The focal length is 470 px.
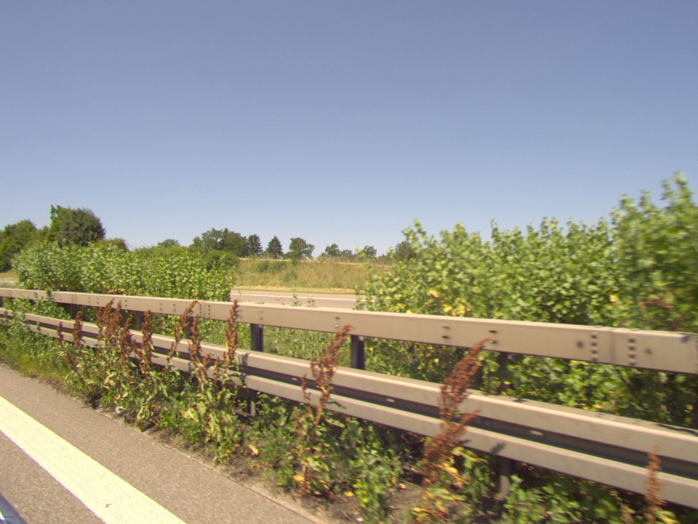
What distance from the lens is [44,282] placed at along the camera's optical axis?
889cm

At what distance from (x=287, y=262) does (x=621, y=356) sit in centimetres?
4210

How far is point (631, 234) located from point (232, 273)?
657 cm

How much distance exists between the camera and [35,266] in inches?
350

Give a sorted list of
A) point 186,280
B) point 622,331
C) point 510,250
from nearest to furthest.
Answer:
point 622,331, point 510,250, point 186,280

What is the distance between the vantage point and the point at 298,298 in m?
6.67

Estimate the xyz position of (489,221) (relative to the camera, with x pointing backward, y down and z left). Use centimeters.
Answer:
(-436, -37, -132)

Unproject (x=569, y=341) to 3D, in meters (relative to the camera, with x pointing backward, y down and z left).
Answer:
(-2.51, 0.42, -1.19)

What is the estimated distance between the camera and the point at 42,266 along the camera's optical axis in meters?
8.90

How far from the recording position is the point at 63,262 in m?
8.28

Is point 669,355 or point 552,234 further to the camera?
point 552,234

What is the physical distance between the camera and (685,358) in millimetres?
2163

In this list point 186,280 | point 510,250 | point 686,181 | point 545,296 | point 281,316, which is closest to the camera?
point 686,181

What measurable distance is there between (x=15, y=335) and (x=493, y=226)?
369 inches

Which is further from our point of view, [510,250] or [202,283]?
[202,283]

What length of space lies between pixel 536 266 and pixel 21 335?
10997 mm

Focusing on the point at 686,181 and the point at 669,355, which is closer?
the point at 669,355

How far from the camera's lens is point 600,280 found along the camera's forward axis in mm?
24188

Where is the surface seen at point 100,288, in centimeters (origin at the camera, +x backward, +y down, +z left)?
(-753, 41, 393)

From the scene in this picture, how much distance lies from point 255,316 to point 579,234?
16.8ft

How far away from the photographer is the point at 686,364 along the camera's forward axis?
217 centimetres

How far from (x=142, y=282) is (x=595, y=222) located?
21.5 feet

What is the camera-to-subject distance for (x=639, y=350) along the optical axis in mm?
2291
